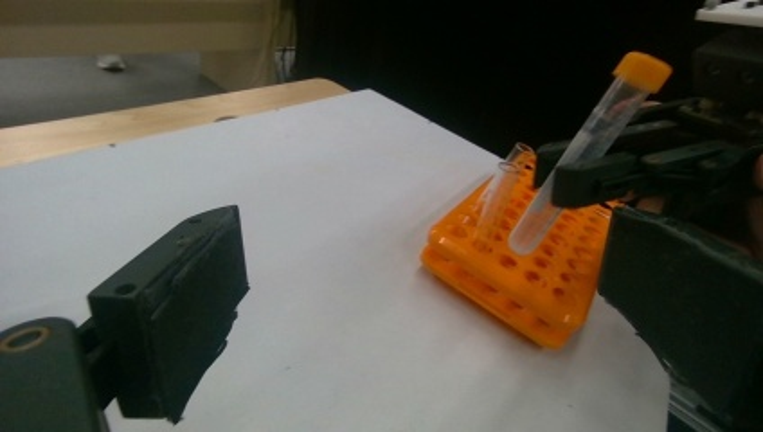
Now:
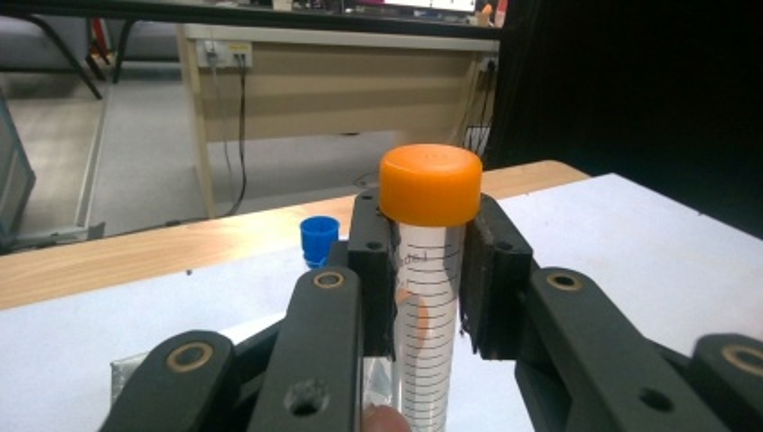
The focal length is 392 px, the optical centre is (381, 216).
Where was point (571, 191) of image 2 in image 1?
[323, 106]
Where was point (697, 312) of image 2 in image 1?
[393, 200]
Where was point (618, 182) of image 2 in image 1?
[370, 96]
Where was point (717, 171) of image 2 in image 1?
[476, 90]
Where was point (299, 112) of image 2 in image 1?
[49, 23]
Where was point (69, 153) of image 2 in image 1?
out of view
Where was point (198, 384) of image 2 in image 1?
on the gripper
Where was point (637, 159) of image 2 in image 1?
[423, 80]
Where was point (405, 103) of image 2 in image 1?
[199, 19]
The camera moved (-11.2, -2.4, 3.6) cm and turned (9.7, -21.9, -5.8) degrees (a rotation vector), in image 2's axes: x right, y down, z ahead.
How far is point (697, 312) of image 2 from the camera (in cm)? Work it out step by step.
In image 1: (393, 200)
Lens distortion: small
Corrected for the turn = (393, 200) rotated by (-9.7, 21.9, 5.8) degrees = (552, 279)
Parallax in x = 552 - 697 = -145 px
Pixels from centre = 552 - 381 = 171 px
Depth = (focal length * move right - pixels from centre * move ahead) / parallax = (392 * (-11.2) - 171 * 3.6) / (-145) = (-4390.4 - 615.6) / (-145) = -5006 / (-145) = 34.5 cm
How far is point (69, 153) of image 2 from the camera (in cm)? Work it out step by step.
In image 1: out of view, so can't triangulate
Estimated depth: about 195.6 cm
